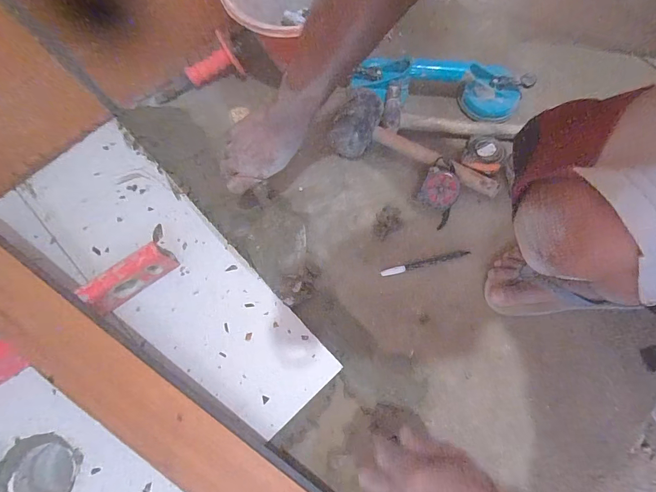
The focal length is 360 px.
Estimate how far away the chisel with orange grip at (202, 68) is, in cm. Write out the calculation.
Edges: (147, 103), (244, 68)
Real size ≈ 18.5 cm
Size in the image = √((244 - 147)² + (103 - 68)²) = 103 px
Depth = focal length × real size / size in the image = 360 × 18.5 / 103 = 64.7 cm
